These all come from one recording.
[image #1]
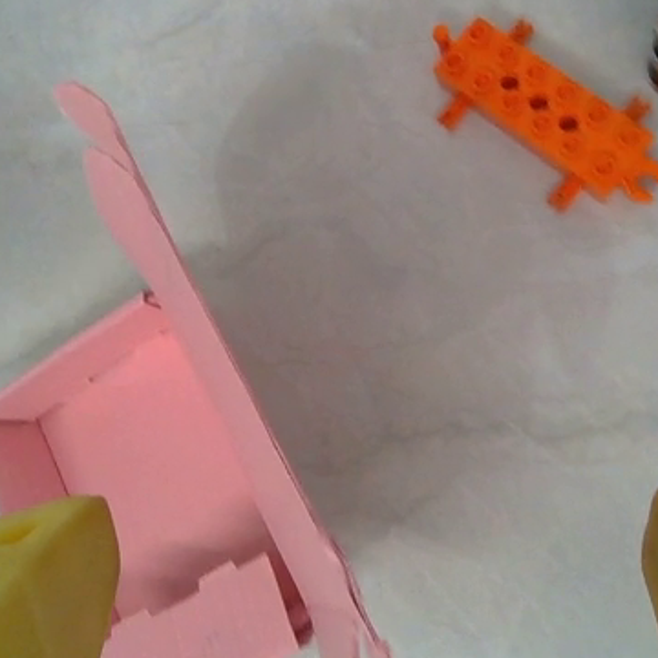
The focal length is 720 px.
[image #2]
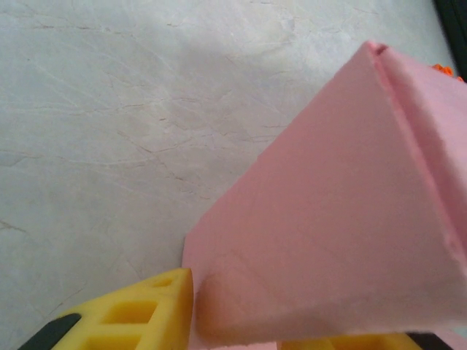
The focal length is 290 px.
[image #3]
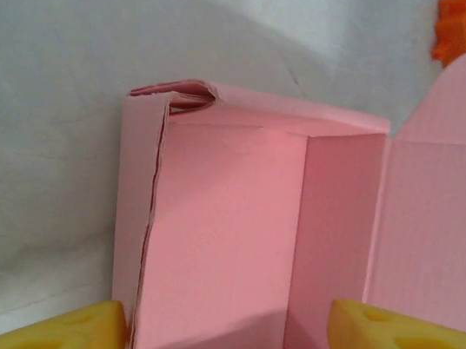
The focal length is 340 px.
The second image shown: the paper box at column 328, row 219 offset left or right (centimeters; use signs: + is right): 1.6
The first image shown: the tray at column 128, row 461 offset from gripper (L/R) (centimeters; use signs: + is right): -11.9
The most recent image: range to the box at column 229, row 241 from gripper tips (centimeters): 5.8
